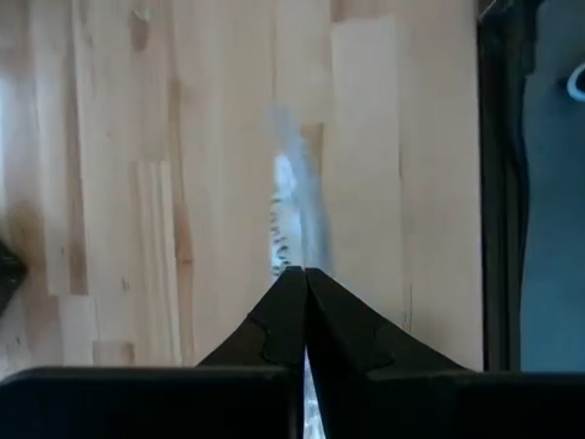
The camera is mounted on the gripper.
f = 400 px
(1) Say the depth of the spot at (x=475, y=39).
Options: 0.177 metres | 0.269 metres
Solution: 0.269 metres
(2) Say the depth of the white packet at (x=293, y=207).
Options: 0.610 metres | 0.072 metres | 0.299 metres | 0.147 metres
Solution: 0.299 metres
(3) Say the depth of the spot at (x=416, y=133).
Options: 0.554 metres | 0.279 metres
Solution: 0.279 metres
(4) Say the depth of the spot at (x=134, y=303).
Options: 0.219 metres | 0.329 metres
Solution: 0.329 metres
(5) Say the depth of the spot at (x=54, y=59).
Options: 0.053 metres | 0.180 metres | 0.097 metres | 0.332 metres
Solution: 0.332 metres
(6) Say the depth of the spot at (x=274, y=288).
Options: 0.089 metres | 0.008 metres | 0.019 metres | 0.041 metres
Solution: 0.089 metres
